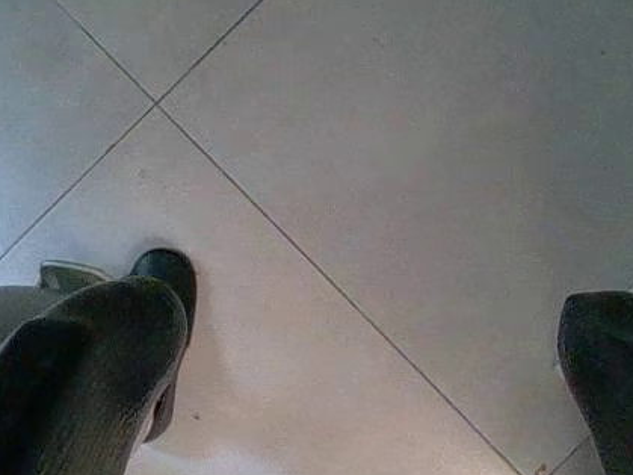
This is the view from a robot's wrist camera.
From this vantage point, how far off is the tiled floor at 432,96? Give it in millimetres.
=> It's about 612 millimetres away.
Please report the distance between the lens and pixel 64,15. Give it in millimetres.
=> About 585 millimetres from the camera.
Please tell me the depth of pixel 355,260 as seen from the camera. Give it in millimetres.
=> I'd say 614 millimetres.
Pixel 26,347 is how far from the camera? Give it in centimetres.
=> The camera is 7 centimetres from pixel 26,347.
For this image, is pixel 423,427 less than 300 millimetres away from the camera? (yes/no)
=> No.
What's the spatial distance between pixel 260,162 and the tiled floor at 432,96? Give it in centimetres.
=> It's about 18 centimetres.
